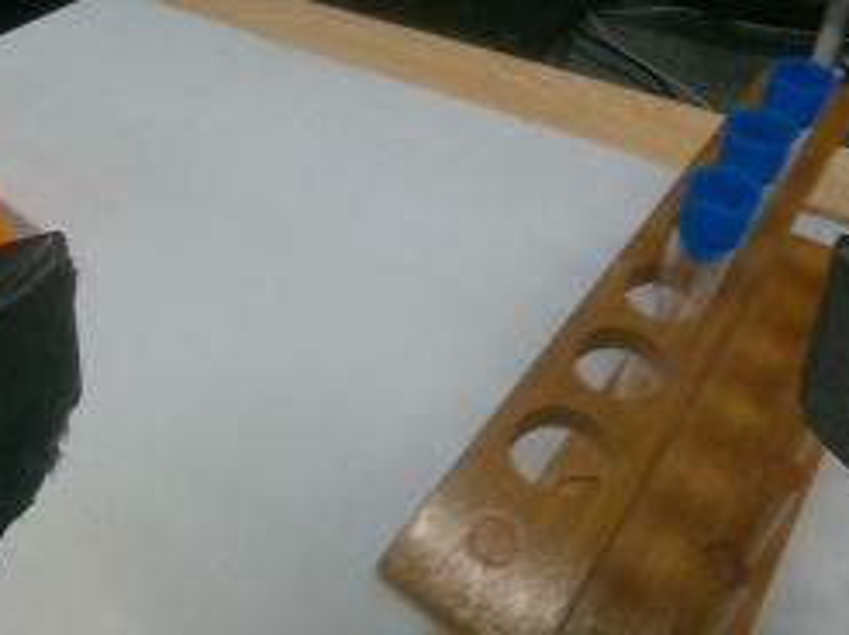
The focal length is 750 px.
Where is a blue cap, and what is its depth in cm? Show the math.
Location: (719, 194)
Endpoints: (694, 257), (732, 168)
Size in pixels = √((732 - 694)² + (257 - 168)²) = 97 px
True size ≈ 2.2 cm
Distance = focal length × true size / size in pixels = 750 × 2.2 / 97 = 17.0 cm
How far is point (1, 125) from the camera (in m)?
0.468
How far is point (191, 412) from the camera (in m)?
0.286
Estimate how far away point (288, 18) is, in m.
0.606
